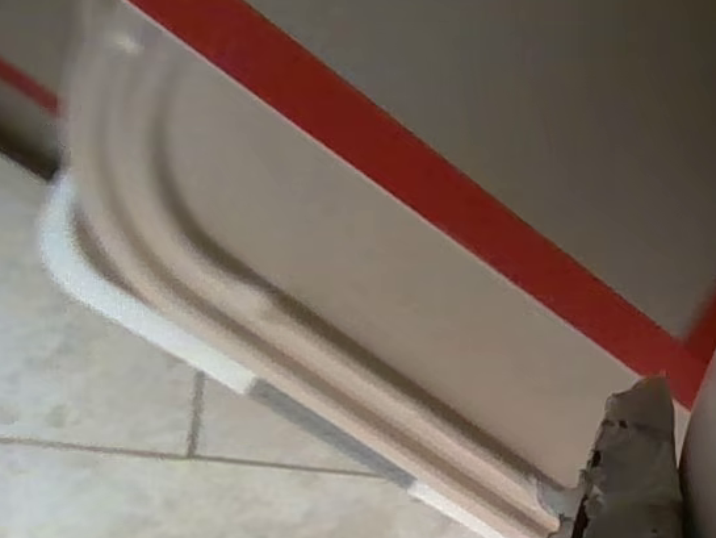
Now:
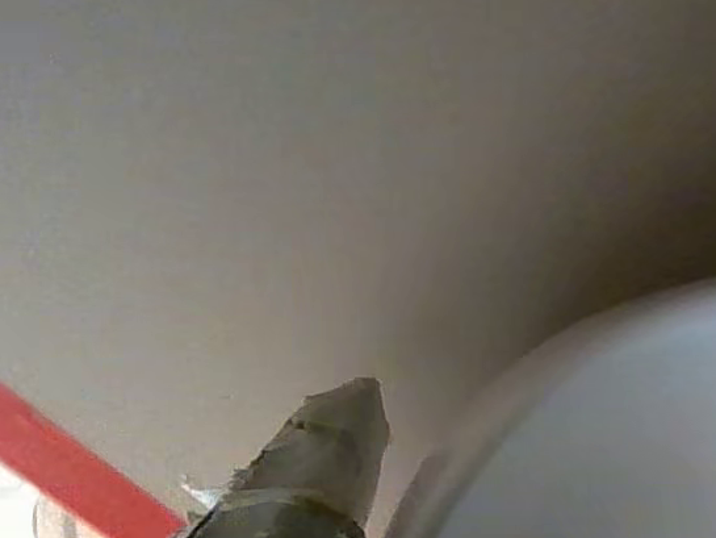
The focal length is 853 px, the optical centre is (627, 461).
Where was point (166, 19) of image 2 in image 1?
out of view
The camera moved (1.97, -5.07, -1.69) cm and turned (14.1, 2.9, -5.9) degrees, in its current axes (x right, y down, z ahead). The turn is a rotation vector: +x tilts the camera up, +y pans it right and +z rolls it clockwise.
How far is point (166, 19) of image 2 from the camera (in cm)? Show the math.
Same point in image 1: out of view, so can't triangulate
Depth by eye ≈ 12.7 cm
